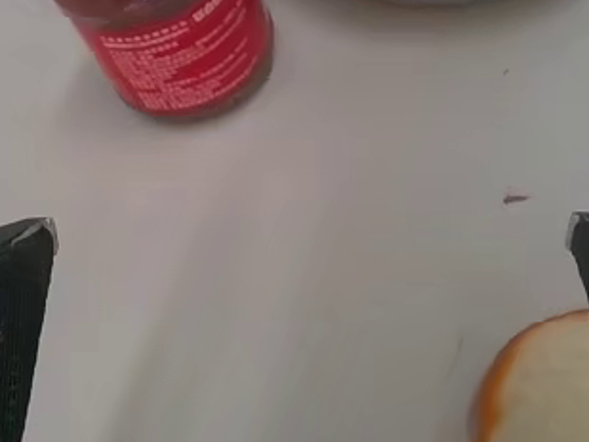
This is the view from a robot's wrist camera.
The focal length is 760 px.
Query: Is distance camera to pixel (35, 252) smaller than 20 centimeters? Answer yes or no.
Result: yes
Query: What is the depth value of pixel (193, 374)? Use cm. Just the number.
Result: 19.6
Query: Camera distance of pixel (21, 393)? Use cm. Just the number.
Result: 8.8
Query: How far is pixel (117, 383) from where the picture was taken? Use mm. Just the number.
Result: 198
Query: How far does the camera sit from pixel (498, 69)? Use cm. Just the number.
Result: 24.0
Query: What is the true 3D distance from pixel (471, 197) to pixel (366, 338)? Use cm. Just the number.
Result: 5.2
